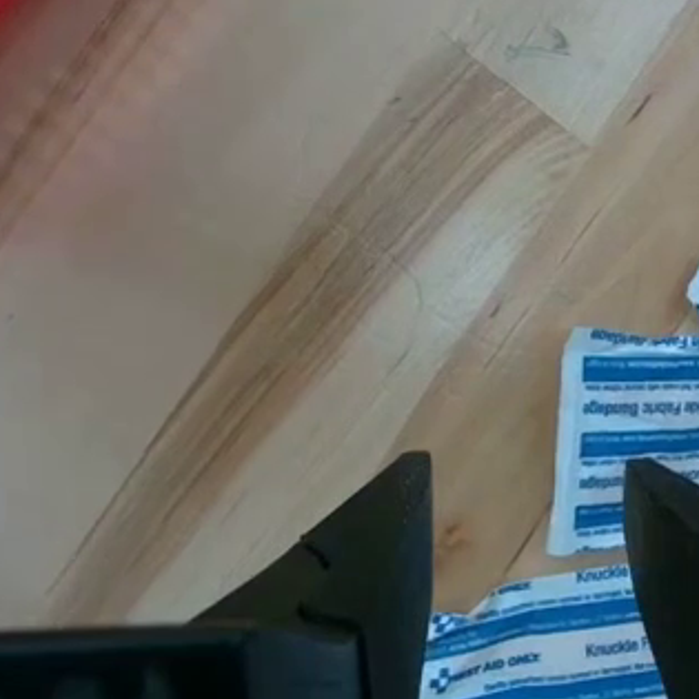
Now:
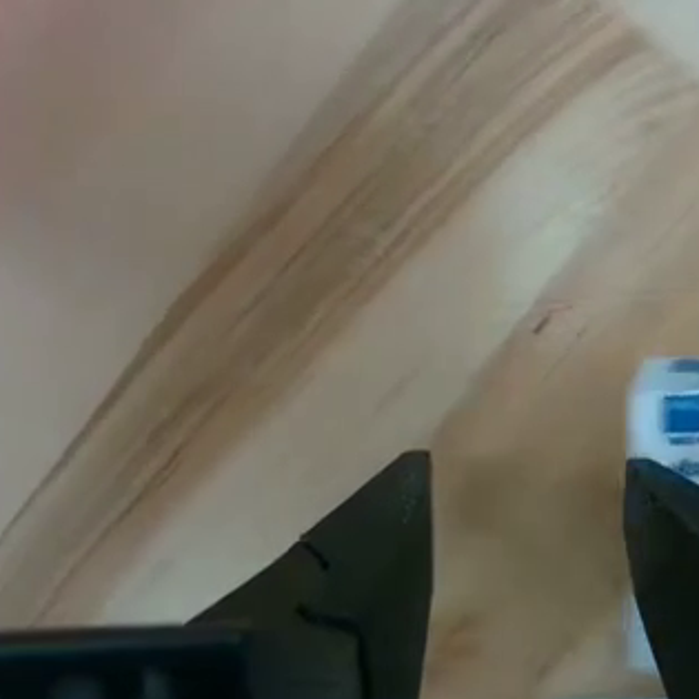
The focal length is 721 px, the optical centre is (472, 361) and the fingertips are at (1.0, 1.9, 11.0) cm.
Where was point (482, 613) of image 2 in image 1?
[469, 514]
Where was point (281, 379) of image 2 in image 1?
[321, 357]
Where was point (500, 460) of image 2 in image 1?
[476, 402]
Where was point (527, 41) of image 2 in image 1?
[473, 123]
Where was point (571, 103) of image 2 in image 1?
[504, 162]
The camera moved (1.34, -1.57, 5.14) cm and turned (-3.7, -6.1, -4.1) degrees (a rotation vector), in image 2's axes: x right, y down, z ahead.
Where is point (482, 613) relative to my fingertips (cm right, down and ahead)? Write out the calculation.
Same point in image 1: (469, 514)
Lens distortion: small
Without the rotation = (469, 514) rotated by (3.7, 6.1, 4.1) degrees = (536, 469)
Shift in y = 469 − 613 = -144 px
Pixels from centre = 469 − 361 = 108 px
Depth = (focal length × move down − pixels from centre × move ahead) / shift = (721 × (-1.57) − 108 × 5.14) / (-144) = (-1131.97 − 555.12) / (-144) = -1687.09 / (-144) = 11.7 cm
Right of the camera = (x − centre x) × depth / focal length = (482 − 472) × 11.7 / 721 = 0.2 cm
Down from the camera = (y − centre y) × depth / focal length = (613 − 361) × 11.7 / 721 = 4.1 cm
Offset = (right, down, depth) − fingertips = (0.2, 4.1, 11.7) − (1.0, 1.9, 11.0) = (-0.8, 2.2, 0.7) cm
Between the fingers? no
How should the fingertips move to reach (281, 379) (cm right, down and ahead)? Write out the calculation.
Same point in image 1: (321, 357)
Lens distortion: small
Without the rotation = (321, 357) rotated by (3.7, 6.1, 4.1) degrees = (402, 303)
Shift in x = 402 − 281 = 121 px
Pixels from centre = 402 − 472 = -70 px
Depth = (focal length × move right − pixels from centre × move ahead) / shift = (721 × 1.34 − (-70) × 5.14) / 121 = (966.14 − (-359.8)) / 121 = 1325.94 / 121 = 11.0 cm
Right of the camera = (x − centre x) × depth / focal length = (281 − 472) × 11.0 / 721 = -2.9 cm
Down from the camera = (y − centre y) × depth / focal length = (379 − 361) × 11.0 / 721 = 0.3 cm
Offset = (right, down, depth) − fingertips = (-2.9, 0.3, 11.0) − (1.0, 1.9, 11.0) = (-3.9, -1.6, 0.0) cm
Between the fingers? maybe
